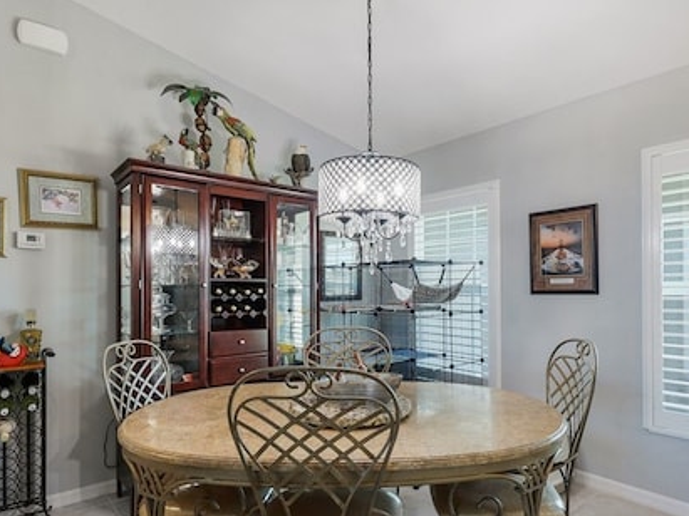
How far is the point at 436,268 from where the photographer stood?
3639mm

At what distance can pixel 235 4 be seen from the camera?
2.74m

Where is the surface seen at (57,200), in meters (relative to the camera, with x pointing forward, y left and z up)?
(2.85, 1.63, 0.32)

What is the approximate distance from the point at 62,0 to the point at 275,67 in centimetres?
122

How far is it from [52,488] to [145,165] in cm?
192

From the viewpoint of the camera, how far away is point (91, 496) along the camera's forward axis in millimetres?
2826

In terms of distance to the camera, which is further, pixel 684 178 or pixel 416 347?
pixel 416 347

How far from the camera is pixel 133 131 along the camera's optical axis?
10.2 ft

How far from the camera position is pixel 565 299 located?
284cm

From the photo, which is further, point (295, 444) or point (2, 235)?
point (2, 235)

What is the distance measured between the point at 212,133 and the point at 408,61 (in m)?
1.45

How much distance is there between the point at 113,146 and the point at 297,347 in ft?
5.68

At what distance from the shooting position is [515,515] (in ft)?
4.94

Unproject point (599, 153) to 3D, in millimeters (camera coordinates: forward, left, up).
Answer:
(2734, -1542, 625)

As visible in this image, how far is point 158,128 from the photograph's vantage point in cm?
320

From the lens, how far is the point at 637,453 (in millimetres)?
2479

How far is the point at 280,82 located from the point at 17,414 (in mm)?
2584

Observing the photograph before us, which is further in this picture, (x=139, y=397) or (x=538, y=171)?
(x=538, y=171)

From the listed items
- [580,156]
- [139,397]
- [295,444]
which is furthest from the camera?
[580,156]

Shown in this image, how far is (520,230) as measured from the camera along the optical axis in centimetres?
313

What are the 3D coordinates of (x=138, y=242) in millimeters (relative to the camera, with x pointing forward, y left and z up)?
(2708, 1135, 78)

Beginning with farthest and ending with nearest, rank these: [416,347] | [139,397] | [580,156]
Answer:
[416,347]
[580,156]
[139,397]

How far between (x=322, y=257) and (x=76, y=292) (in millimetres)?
1633
